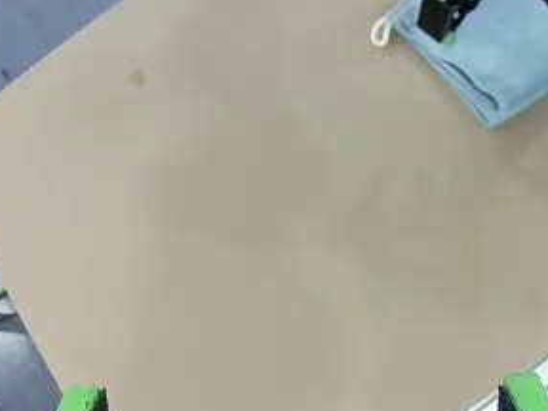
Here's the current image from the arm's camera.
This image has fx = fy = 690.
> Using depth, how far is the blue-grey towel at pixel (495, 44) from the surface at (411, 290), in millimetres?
278
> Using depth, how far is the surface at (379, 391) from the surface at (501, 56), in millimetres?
372
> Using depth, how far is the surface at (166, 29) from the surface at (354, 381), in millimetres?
442
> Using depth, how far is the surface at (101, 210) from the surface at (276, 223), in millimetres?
195
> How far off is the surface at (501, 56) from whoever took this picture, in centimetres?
69.9
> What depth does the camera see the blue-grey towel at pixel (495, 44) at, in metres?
0.703
